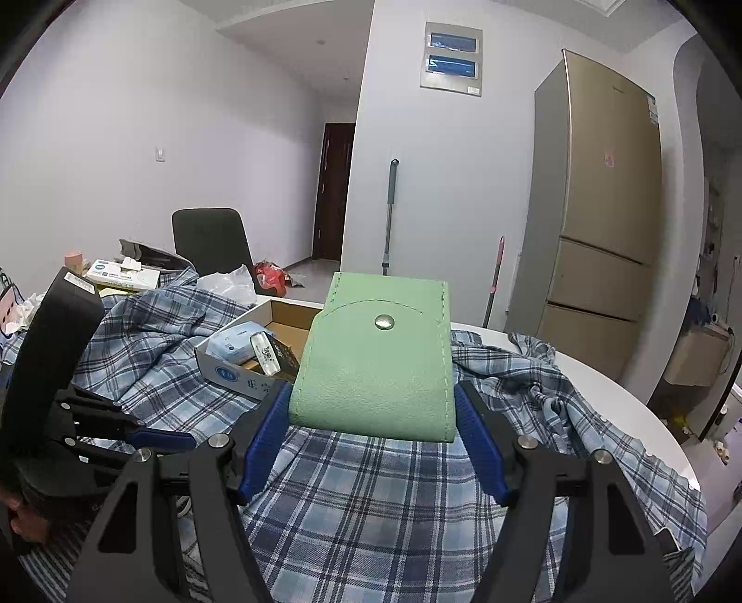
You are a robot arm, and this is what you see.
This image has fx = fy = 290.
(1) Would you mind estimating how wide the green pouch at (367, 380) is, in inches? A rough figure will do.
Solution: About 3 inches
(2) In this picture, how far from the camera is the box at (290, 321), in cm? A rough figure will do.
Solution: About 45 centimeters
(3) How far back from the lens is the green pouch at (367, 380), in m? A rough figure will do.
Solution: About 0.12 meters
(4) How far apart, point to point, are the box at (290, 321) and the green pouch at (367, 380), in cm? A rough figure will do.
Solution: About 35 centimeters
